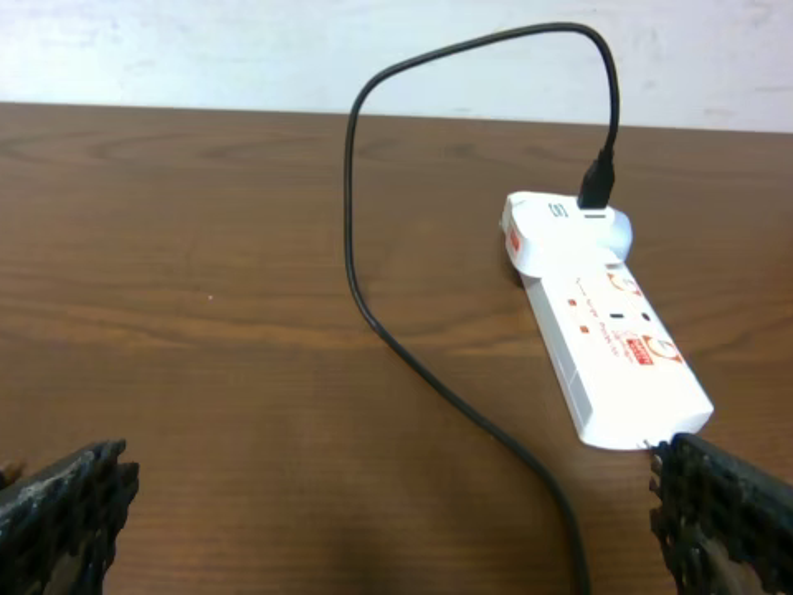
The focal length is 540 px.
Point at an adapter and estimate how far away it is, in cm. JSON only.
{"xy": [636, 397], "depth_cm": 23.9}
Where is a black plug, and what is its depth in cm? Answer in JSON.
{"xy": [600, 176], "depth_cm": 30.4}
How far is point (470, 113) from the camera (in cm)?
56.7
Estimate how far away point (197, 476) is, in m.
0.233
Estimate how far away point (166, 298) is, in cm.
32.7
